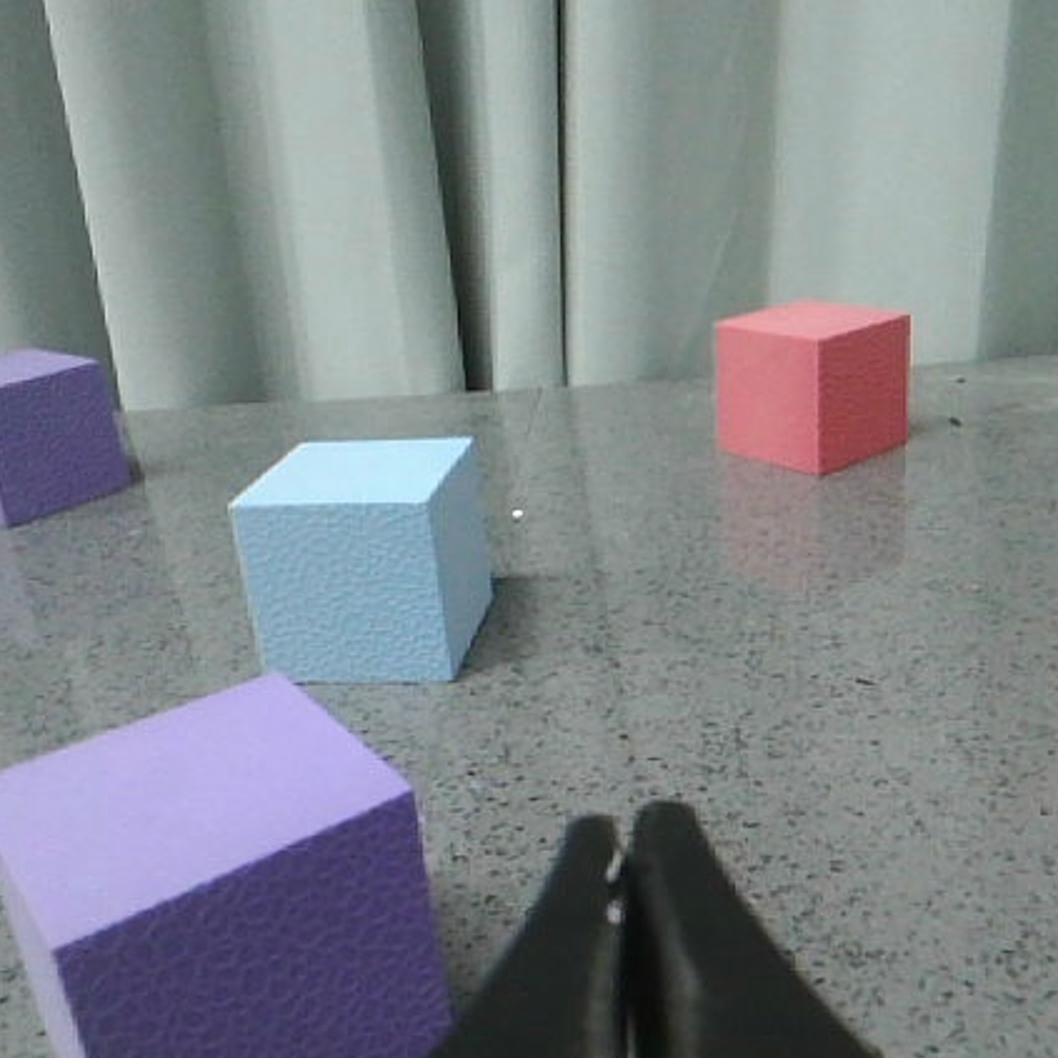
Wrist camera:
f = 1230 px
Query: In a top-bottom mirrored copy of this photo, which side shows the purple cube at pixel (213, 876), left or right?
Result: Left.
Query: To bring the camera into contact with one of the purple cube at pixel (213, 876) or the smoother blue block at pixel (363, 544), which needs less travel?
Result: The purple cube.
